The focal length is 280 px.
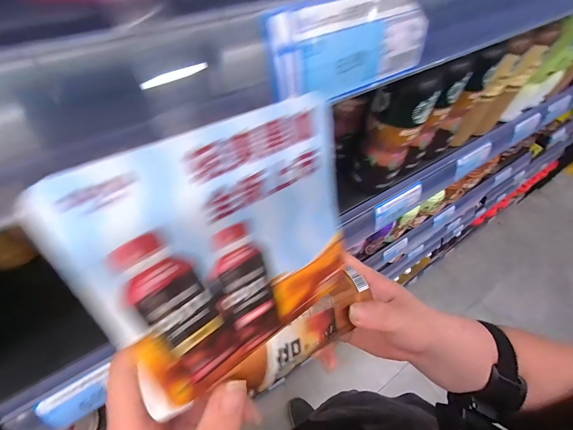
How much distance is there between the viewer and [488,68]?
291 millimetres

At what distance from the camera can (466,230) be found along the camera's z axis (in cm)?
145.1

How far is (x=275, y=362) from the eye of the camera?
0.557 feet

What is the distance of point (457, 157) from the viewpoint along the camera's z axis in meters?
0.40

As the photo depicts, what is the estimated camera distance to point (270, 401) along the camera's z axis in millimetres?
1293

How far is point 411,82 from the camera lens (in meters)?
0.24

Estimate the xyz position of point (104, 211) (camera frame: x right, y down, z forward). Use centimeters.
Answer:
(-4.3, -0.1, 6.4)

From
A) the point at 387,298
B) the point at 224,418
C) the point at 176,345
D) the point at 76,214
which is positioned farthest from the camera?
the point at 387,298

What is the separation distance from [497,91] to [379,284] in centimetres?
28.1

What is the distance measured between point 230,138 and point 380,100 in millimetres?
232

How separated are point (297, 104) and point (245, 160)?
0.02 m

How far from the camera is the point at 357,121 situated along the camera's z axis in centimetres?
30.7

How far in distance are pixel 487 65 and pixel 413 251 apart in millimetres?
749

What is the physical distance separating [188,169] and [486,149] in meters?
0.50

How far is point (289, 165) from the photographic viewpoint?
91 millimetres

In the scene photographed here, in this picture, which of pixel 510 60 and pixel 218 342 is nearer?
pixel 218 342

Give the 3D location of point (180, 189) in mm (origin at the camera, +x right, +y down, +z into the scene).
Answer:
(-28, -7, 73)

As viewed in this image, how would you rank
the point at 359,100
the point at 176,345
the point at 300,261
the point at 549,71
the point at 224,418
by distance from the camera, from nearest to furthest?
the point at 176,345
the point at 300,261
the point at 224,418
the point at 359,100
the point at 549,71

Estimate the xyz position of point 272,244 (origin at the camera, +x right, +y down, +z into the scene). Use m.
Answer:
(-0.005, 0.010, 0.098)

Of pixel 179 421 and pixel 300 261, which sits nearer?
pixel 300 261

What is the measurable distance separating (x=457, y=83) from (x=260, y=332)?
0.962ft

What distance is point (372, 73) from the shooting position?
5.20 inches
